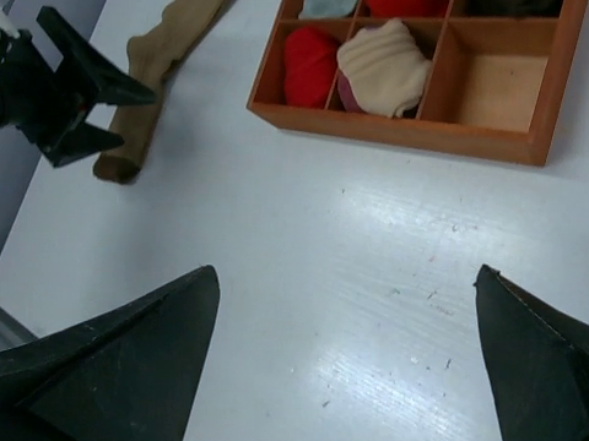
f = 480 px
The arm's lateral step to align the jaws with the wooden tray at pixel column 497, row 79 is 0.111 m to the right.
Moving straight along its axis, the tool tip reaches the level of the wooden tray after 0.251 m.
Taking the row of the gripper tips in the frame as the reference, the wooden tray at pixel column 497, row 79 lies above it.
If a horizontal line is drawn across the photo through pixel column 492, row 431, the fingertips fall above it.
